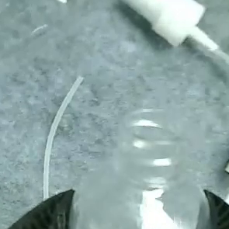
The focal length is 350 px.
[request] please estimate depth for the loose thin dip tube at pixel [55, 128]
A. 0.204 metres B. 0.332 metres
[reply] A
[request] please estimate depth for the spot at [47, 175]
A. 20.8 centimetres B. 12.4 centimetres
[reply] A
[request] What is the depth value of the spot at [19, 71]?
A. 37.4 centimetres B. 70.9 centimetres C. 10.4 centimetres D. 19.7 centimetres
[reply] D
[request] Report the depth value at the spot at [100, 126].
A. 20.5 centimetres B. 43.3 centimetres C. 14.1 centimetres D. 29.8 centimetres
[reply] A
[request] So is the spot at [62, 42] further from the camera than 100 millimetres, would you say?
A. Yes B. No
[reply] A
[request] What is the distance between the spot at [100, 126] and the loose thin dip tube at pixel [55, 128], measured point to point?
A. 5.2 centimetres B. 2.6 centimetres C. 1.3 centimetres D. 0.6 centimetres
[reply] B
